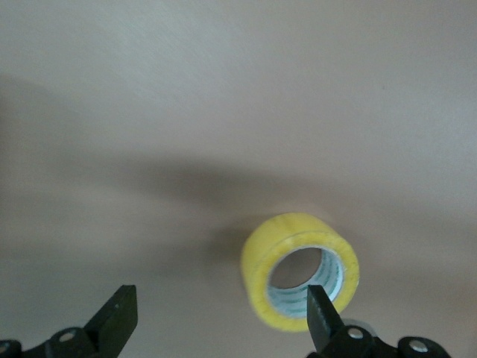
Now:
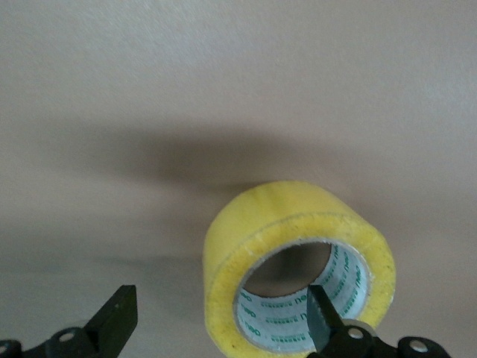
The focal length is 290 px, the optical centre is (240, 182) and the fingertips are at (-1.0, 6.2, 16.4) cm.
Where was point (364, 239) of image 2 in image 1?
[339, 246]
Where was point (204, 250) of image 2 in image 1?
[243, 256]
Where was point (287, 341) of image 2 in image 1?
[295, 311]
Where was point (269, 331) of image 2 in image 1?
[285, 306]
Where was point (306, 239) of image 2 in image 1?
[307, 246]
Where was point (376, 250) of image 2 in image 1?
[346, 253]
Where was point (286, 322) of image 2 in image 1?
[294, 302]
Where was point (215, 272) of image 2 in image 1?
[257, 265]
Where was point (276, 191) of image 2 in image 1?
[287, 218]
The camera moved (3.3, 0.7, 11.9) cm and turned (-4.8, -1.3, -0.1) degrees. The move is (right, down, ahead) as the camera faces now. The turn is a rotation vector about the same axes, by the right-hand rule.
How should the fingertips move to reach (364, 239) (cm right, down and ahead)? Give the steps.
In image 1: (339, 246)
Lens distortion: small
Corrected for the turn = (339, 246) rotated by (4.8, 1.3, 0.1) degrees = (345, 222)
Parallax in x = 345 - 364 = -19 px
Pixels from centre = 345 - 240 = 105 px
Depth = (focal length · move right - pixels from centre · move ahead) / parallax = (290 · 3.3 - 105 · 11.9) / (-19) = (957 - 1249.5) / (-19) = -292.5 / (-19) = 15.4 cm
Right of the camera = (x - centre x) · depth / focal length = (364 - 240) · 15.4 / 290 = 6.6 cm
Down from the camera = (y - centre y) · depth / focal length = (239 - 182) · 15.4 / 290 = 3.0 cm
From the fingertips = (right, down, depth) - fingertips = (6.6, 3.0, 15.4) - (-1.0, 6.2, 16.4) = (7.6, -3.2, -1.0) cm
Would the fingertips close on that exact spot? no
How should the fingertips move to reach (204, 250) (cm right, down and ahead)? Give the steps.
In image 1: (243, 256)
Lens distortion: small
Corrected for the turn = (243, 256) rotated by (4.8, 1.3, 0.1) degrees = (249, 231)
Parallax in x = 249 - 204 = 45 px
Pixels from centre = 249 - 240 = 9 px
Depth = (focal length · move right - pixels from centre · move ahead) / parallax = (290 · 3.3 - 9 · 11.9) / 45 = (957 - 107.1) / 45 = 849.9 / 45 = 18.9 cm
Right of the camera = (x - centre x) · depth / focal length = (204 - 240) · 18.9 / 290 = -2.3 cm
Down from the camera = (y - centre y) · depth / focal length = (250 - 182) · 18.9 / 290 = 4.4 cm
From the fingertips = (right, down, depth) - fingertips = (-2.3, 4.4, 18.9) - (-1.0, 6.2, 16.4) = (-1.3, -1.8, 2.5) cm
Would the fingertips close on that exact spot? no
